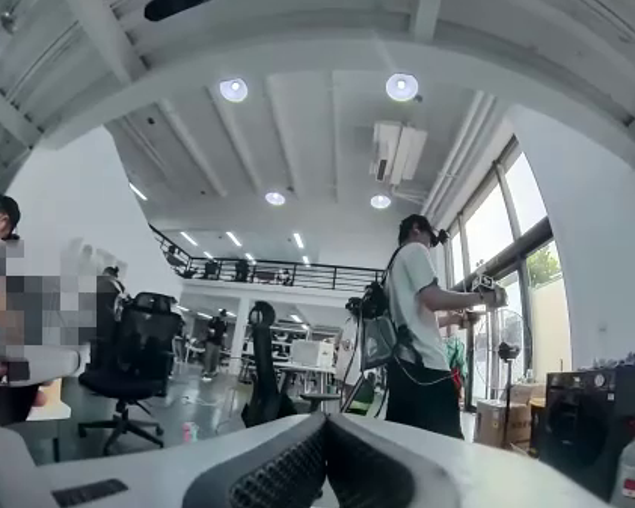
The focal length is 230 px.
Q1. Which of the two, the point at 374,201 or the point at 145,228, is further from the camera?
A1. The point at 374,201

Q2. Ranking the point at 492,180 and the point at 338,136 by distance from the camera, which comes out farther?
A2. The point at 338,136

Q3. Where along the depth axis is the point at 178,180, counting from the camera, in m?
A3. Around 7.12 metres

